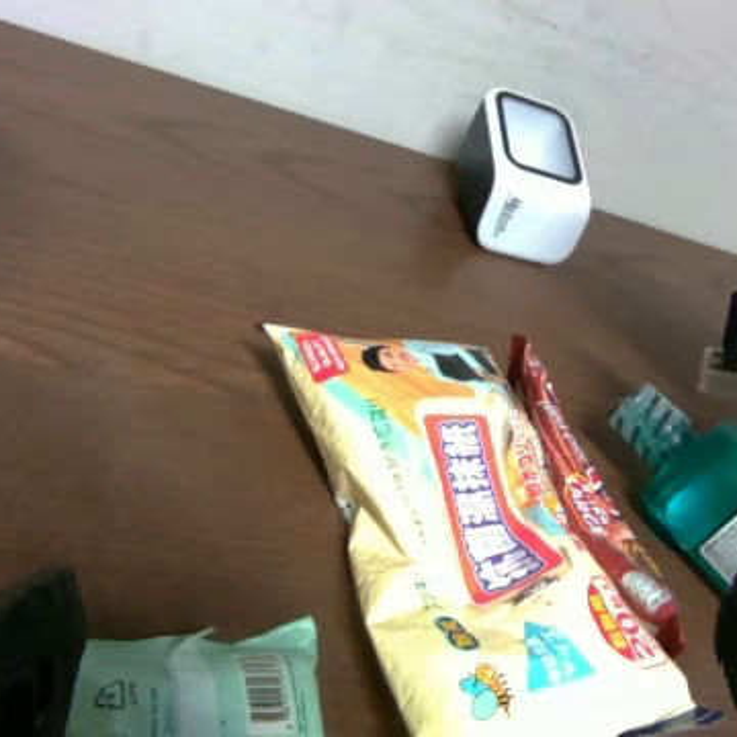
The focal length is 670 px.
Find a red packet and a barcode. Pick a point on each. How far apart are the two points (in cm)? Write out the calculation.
Red packet: pixel (600, 525), depth ~ 30.2 cm
Barcode: pixel (267, 686), depth ~ 20.2 cm
Offset in the image plane ~ 13.5 cm
Depth offset = 30.2 - 20.2 = 10.0 cm
Straight-line distance = sqrt(offset in the image plane**2 + depth offset**2) = sqrt(13.5**2 + 10.0**2) = 16.8 cm
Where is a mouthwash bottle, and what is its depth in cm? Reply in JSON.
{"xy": [713, 492], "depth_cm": 33.1}
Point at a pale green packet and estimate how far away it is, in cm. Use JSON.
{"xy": [162, 686], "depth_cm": 18.9}
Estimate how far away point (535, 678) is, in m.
0.222
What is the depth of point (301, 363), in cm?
28.2
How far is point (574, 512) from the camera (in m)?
0.303
